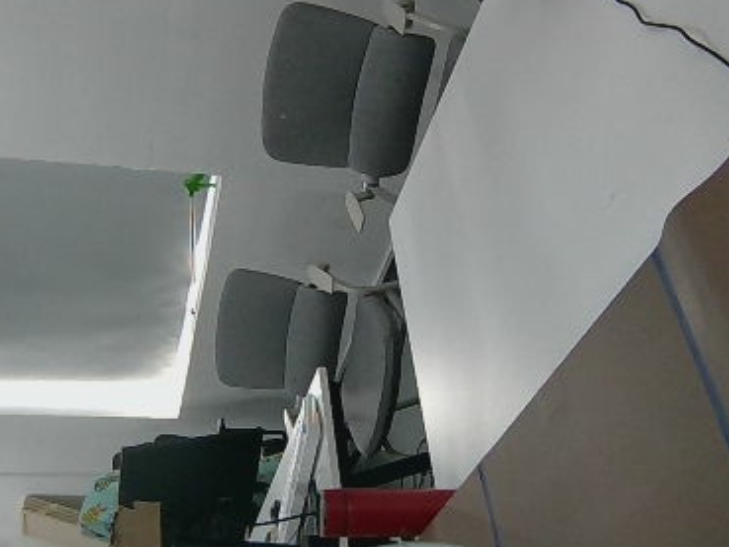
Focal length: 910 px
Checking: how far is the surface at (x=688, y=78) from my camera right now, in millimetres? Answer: 885 millimetres
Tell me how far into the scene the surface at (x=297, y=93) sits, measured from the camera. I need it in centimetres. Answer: 244.1 centimetres
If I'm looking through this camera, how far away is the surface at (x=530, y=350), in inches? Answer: 46.0 inches
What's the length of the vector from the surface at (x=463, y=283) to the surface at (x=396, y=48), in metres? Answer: 1.106 metres
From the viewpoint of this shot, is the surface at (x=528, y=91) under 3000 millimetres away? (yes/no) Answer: Yes
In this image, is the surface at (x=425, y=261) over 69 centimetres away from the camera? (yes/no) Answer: Yes
